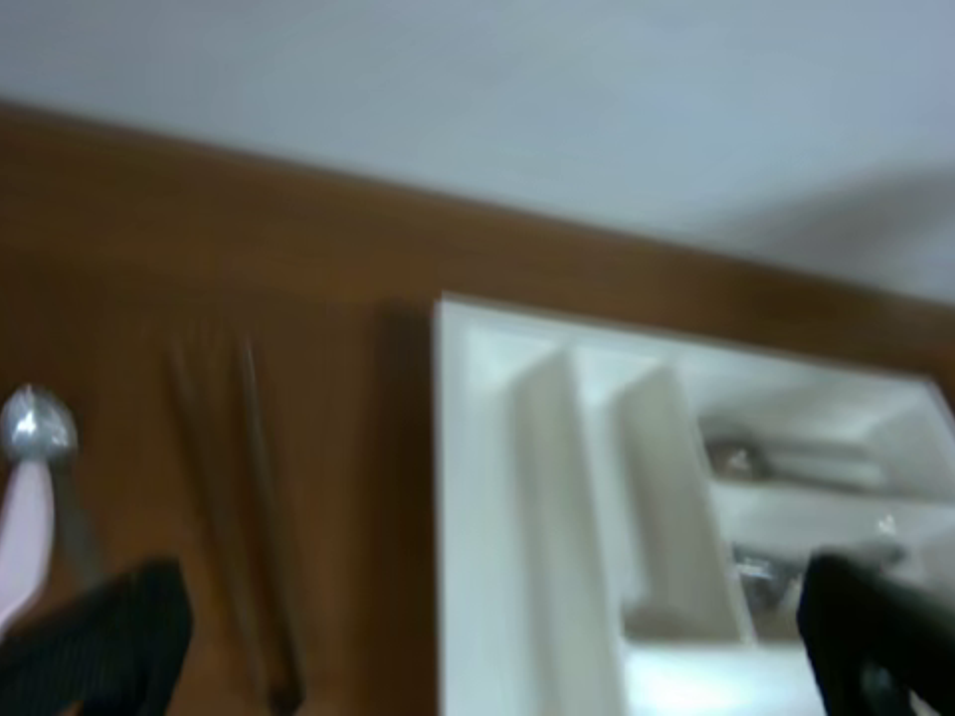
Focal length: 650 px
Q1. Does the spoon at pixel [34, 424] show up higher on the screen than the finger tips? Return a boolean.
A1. true

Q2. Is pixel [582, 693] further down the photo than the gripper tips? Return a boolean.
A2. true

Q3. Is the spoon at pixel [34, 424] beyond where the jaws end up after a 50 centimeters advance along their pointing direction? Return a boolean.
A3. false

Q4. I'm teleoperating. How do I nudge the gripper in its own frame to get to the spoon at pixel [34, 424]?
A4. 25.0 centimeters left; 11.1 centimeters down; 22.3 centimeters forward

